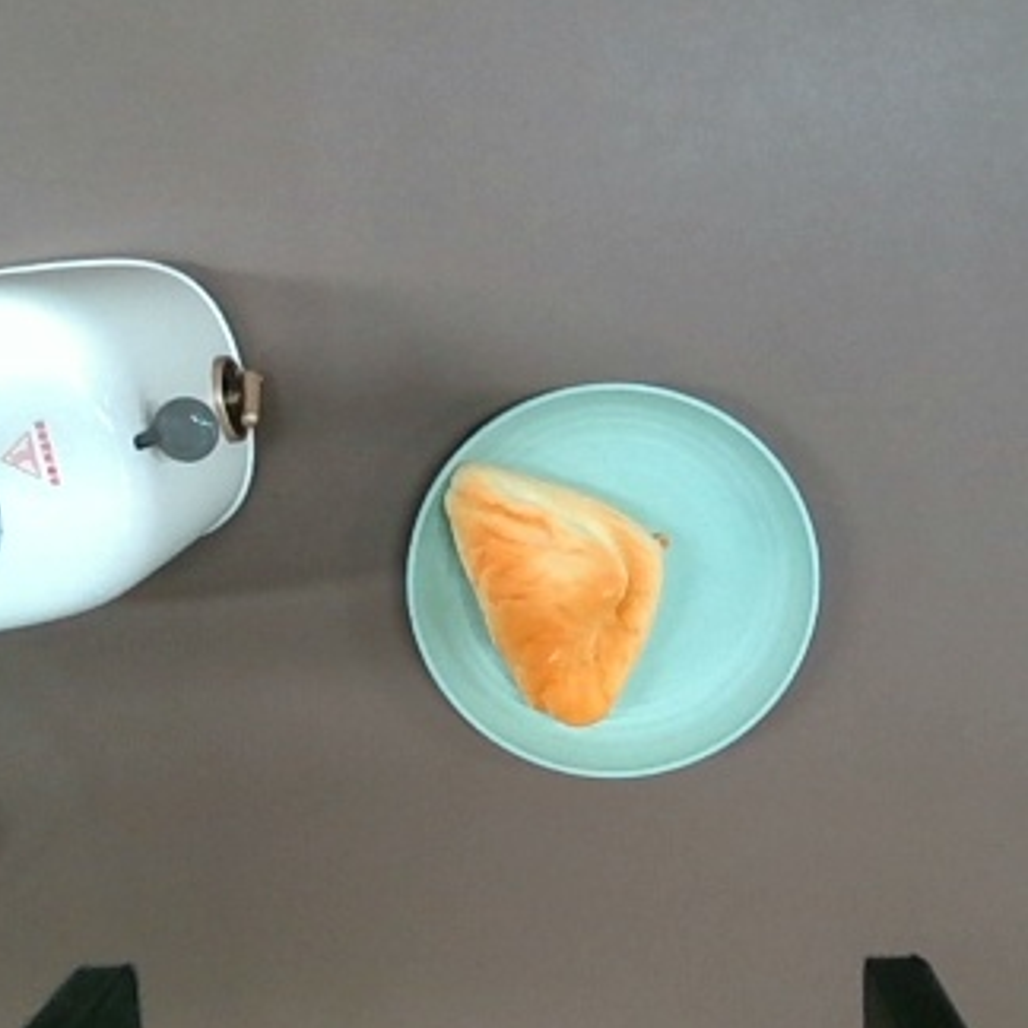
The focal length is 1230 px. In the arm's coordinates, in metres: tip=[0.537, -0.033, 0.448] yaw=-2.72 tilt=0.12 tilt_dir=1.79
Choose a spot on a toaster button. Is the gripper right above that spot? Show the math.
Toaster button: pixel (245, 401)
Where the gripper would land: (596, 413)
Error right in the picture ~ -0.157 m
Error up in the picture ~ 0.012 m
Picture right, in the arm's axes = (cos(yaw), sin(yaw)) = (cos(-2.72), sin(-2.72)) = (-0.912, -0.409)
Picture up, in the arm's axes = (-sin(yaw), cos(yaw)) = (0.409, -0.912)
Move = error right * picture right + error up * picture up = -0.157 * (-0.912, -0.409) + 0.012 * (0.409, -0.912) = (0.148, 0.053) m
Target = tip + move = (0.537, -0.033) + (0.148, 0.053) = (0.685, 0.020) m
Length of the move = sqrt(0.148**2 + 0.053**2) = 0.157 m
Lined up (within 0.02 m)? 0.157 >= 0.02, so no
